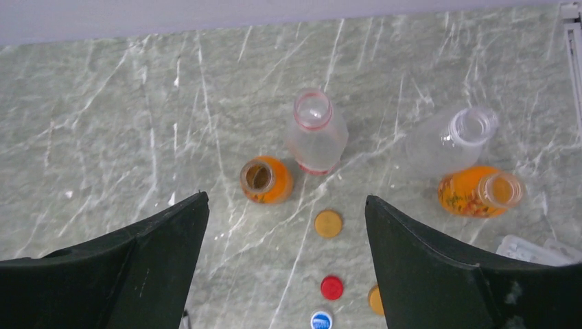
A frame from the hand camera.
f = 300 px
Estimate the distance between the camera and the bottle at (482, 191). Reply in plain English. The camera is separated from the bottle at (482, 191) by 32.7cm.
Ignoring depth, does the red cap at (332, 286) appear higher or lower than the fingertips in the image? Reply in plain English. In the image, the red cap at (332, 286) appears lower than the fingertips.
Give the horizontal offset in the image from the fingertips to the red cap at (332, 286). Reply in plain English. Measured sideways from the fingers, the position of the red cap at (332, 286) is 5.6cm right.
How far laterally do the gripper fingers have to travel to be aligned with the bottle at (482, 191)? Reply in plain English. The lateral move that lines the hand up with the bottle at (482, 191) is 21.1cm right.
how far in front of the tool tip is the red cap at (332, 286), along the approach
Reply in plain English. Counting only the direction the gripper points, the red cap at (332, 286) is ahead of the jaw tips by 5.4cm.
